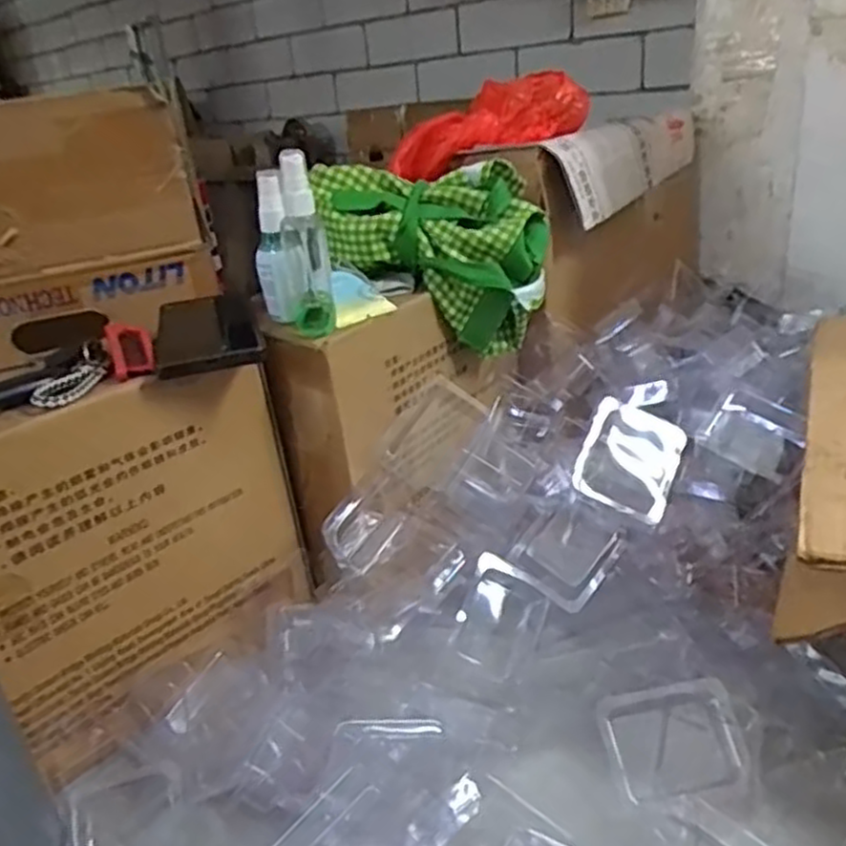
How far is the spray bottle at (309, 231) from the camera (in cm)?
58.8
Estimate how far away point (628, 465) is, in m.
0.60
